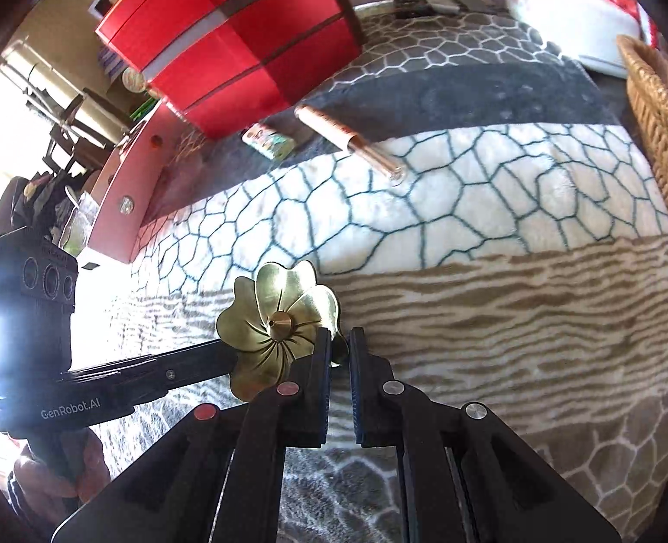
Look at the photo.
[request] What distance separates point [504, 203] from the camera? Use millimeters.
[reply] 118 mm
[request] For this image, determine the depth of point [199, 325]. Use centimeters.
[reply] 17.2 cm
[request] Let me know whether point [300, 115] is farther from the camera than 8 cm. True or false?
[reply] true
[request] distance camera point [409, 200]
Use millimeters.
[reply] 141 mm
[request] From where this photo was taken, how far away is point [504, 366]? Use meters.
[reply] 0.095 m
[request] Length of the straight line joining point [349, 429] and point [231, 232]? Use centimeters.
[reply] 15.6 cm
